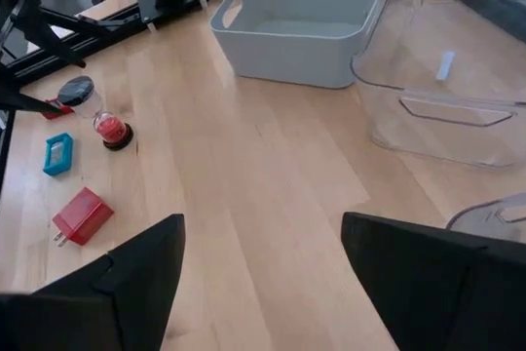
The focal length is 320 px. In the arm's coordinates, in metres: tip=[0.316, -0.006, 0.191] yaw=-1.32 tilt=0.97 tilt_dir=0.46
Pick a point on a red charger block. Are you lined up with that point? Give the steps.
Red charger block: pixel (86, 214)
Spot straight below the gripper: (319, 321)
Error right in the image ~ -0.252 m
Error up in the image ~ 0.123 m
Image right, in the arm's axes = (cos(yaw), sin(yaw)) = (cos(-1.32), sin(-1.32)) = (0.248, -0.969)
Image up, in the arm's axes = (-sin(yaw), cos(yaw)) = (0.969, 0.248)
Move = error right * image right + error up * image up = -0.252 * (0.248, -0.969) + 0.123 * (0.969, 0.248) = (0.057, 0.275) m
Target = tip + move = (0.316, -0.006) + (0.057, 0.275) = (0.373, 0.269) m
Distance to move = sqrt(0.057**2 + 0.275**2) = 0.281 m
Lined up (within 0.02 m)? 0.281 >= 0.02, so no
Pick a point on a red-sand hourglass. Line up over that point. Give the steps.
Red-sand hourglass: pixel (79, 97)
Spot straight below the gripper: (319, 321)
Error right in the image ~ -0.237 m
Error up in the image ~ 0.238 m
Image right, in the arm's axes = (cos(yaw), sin(yaw)) = (cos(-1.32), sin(-1.32)) = (0.248, -0.969)
Image up, in the arm's axes = (-sin(yaw), cos(yaw)) = (0.969, 0.248)
Move = error right * image right + error up * image up = -0.237 * (0.248, -0.969) + 0.238 * (0.969, 0.248) = (0.172, 0.289) m
Target = tip + move = (0.316, -0.006) + (0.172, 0.289) = (0.488, 0.283) m
Distance to move = sqrt(0.172**2 + 0.289**2) = 0.336 m
Lined up already (within 0.02 m)? 0.336 >= 0.02, so no
